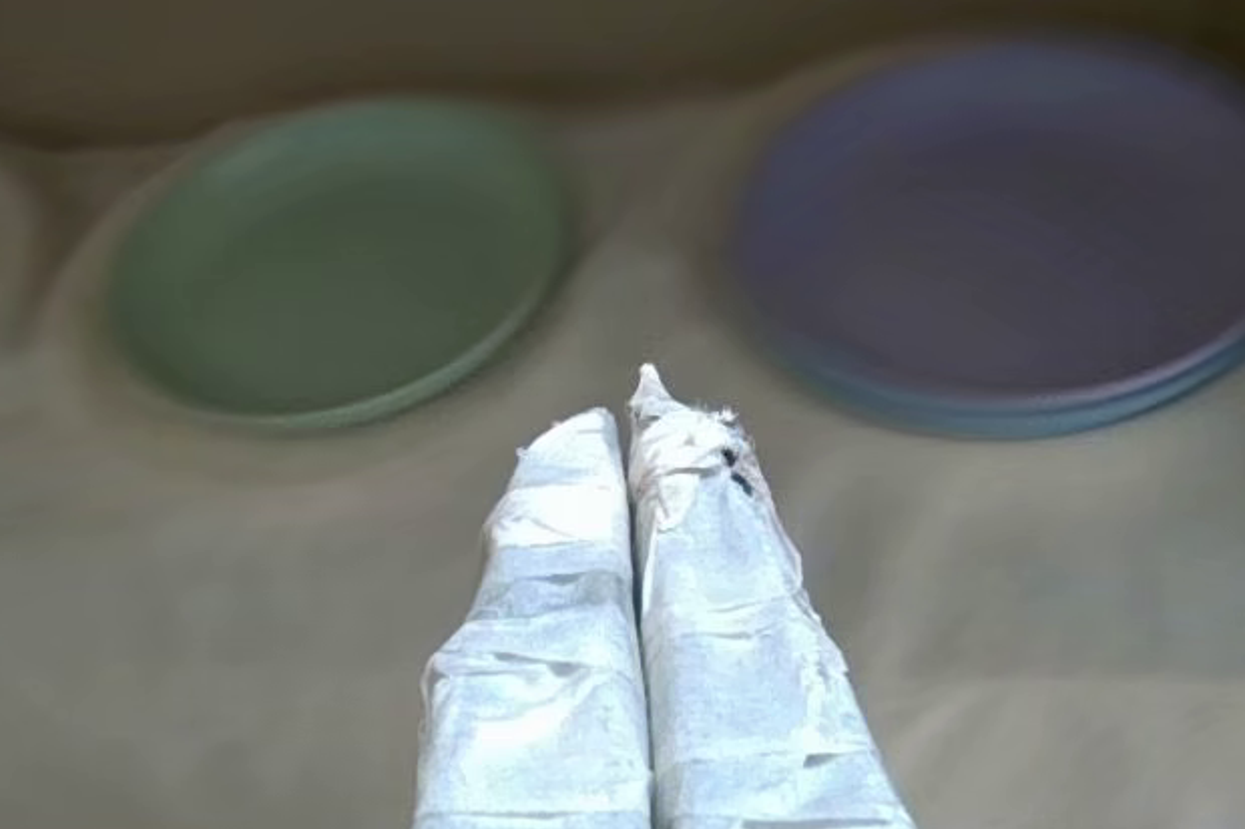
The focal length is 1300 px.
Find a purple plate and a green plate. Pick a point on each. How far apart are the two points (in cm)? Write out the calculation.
Purple plate: pixel (1037, 219), depth: about 47.9 cm
Green plate: pixel (340, 263), depth: about 54.8 cm
Gap across the image: about 26.9 cm
Depth gap = 54.8 - 47.9 = 6.9 cm
Distance = sqrt(gap across the image^2 + depth gap^2) = sqrt(26.9^2 + 6.9^2) = 27.8 cm
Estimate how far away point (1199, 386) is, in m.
0.415
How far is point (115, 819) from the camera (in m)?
0.581
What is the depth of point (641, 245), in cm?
51.0
